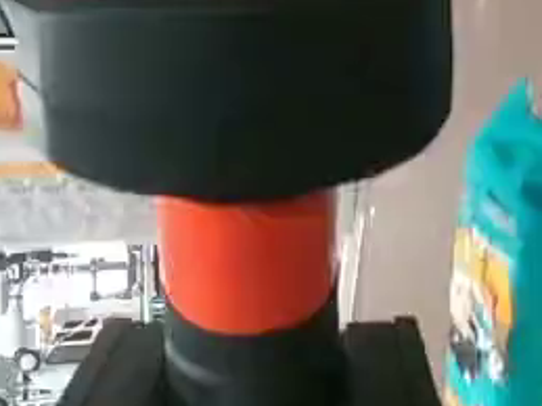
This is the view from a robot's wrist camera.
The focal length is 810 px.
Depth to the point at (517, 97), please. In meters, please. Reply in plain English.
0.234 metres from the camera.
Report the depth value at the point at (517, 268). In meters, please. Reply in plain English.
0.209 metres, roughly.
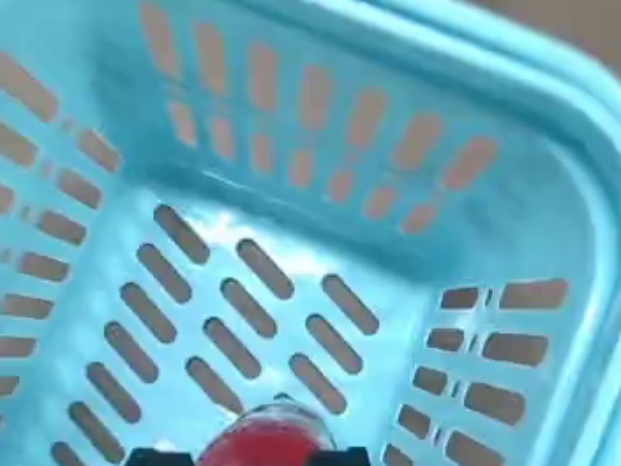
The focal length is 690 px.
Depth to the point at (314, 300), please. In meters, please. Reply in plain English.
0.349 metres from the camera.
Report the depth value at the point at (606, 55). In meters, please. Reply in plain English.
0.376 metres, roughly.
